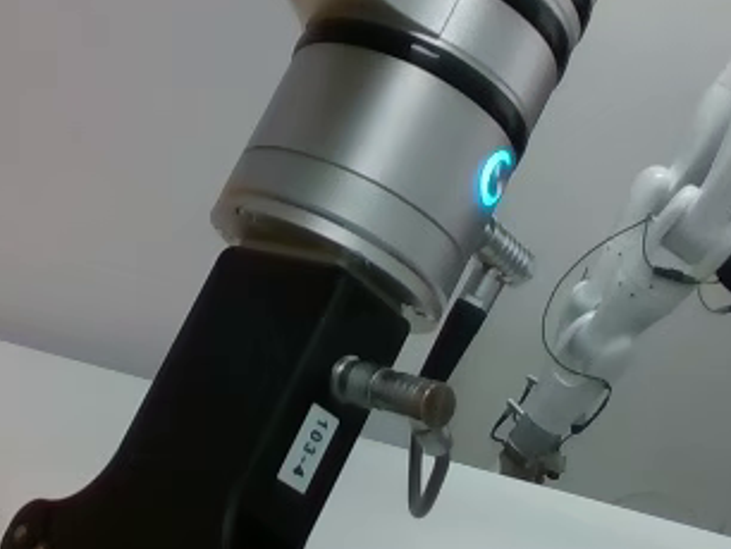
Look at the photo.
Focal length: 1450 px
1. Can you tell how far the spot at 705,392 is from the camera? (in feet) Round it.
The camera is 8 ft from the spot at 705,392.
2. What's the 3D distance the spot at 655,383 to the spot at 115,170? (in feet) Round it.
Around 6 ft.
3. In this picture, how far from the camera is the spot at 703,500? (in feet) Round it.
Somewhere near 8 ft.
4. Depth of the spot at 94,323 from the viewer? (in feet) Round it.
3 ft from the camera.
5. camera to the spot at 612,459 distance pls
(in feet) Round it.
The camera is 8 ft from the spot at 612,459.
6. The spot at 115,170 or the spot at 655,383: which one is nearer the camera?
The spot at 115,170 is nearer the lens.
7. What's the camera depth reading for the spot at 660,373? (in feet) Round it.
I'd say 8 ft.
